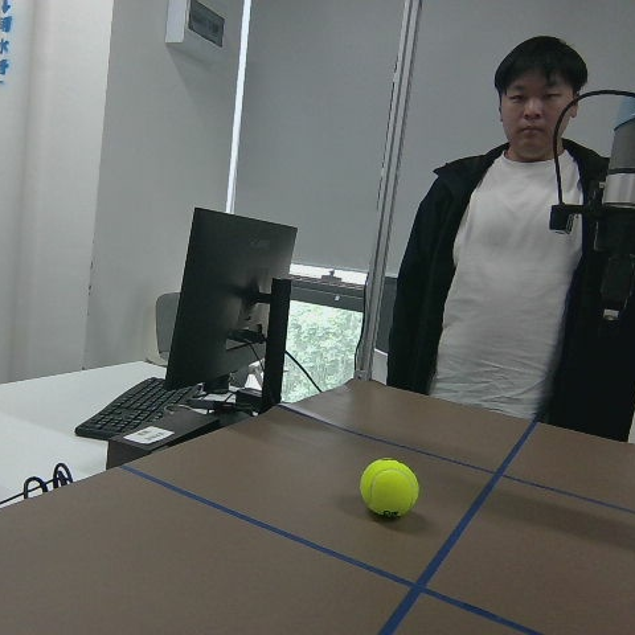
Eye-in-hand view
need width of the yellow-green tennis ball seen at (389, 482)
6.7 cm
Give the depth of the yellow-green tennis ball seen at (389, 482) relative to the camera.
72.4 cm
